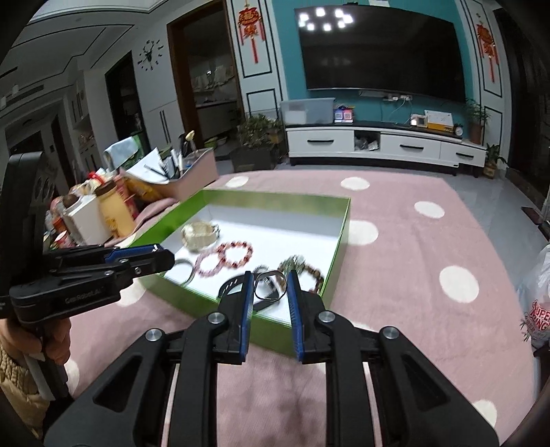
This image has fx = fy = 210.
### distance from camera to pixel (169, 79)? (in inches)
Roughly 79.4 in.

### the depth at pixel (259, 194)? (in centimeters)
About 34.1 cm from the camera.

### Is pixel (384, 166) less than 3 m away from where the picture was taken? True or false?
true

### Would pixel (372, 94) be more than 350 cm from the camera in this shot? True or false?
false

